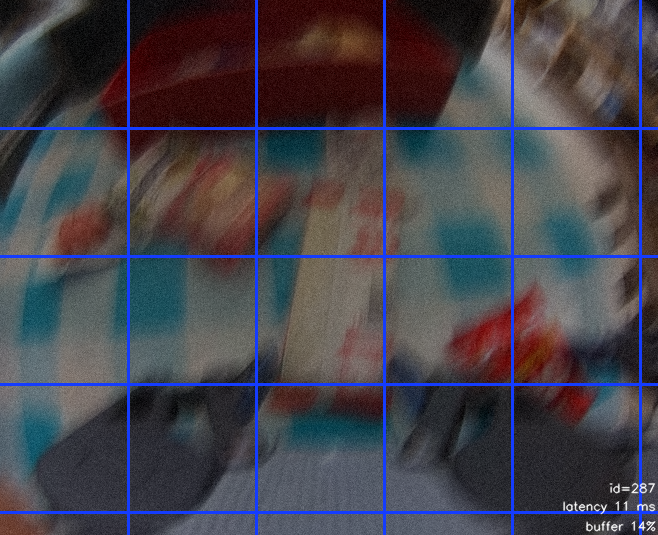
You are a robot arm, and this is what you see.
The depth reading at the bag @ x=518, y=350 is 15.2 cm.
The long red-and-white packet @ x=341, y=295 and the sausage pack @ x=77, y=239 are 19.2 cm apart.
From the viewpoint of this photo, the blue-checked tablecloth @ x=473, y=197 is 21.5 cm away.
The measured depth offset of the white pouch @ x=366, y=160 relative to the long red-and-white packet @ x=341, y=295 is 3.3 cm.
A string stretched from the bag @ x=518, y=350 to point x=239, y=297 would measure 16.8 cm.
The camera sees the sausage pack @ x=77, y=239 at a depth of 16.2 cm.
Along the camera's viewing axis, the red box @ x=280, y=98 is 19.7 cm out.
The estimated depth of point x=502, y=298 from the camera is 18.7 cm.
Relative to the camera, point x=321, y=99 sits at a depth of 20.5 cm.
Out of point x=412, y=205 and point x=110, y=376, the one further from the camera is point x=412, y=205.
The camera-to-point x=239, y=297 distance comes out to 17.6 cm.
